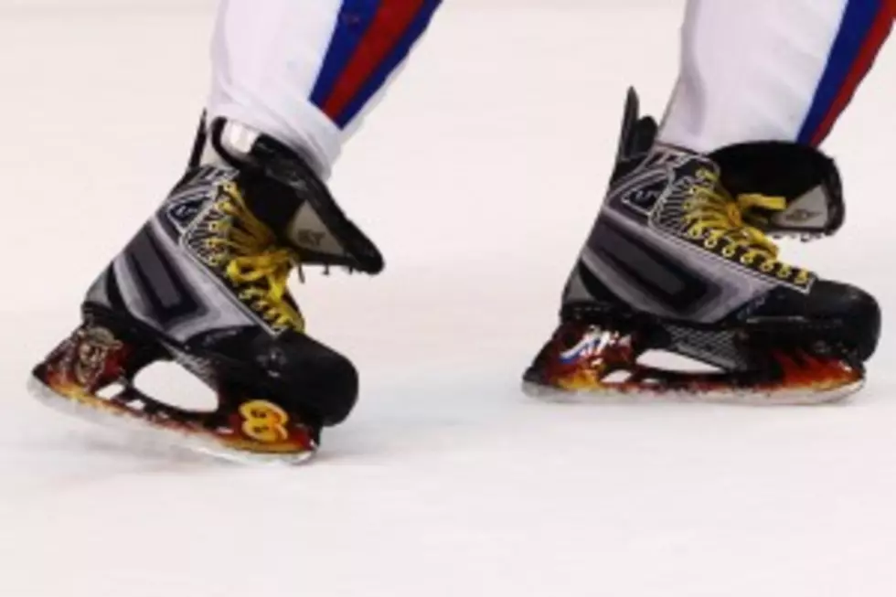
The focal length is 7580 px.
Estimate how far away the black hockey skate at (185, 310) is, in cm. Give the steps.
Opposite edges: (273, 137), (88, 416)
Real span: about 27.5 cm
Span in the image = sqrt((273 - 88)^2 + (416 - 137)^2) = 335 px
Distance = focal length * real span / span in the image = 7580 * 27.5 / 335 = 622.2 cm
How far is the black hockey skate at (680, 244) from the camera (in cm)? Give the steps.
Opposite edges: (541, 348), (875, 346)
Real span: about 28.5 cm
Span in the image = sqrt((875 - 541)^2 + (348 - 346)^2) = 334 px
Distance = focal length * real span / span in the image = 7580 * 28.5 / 334 = 646.8 cm
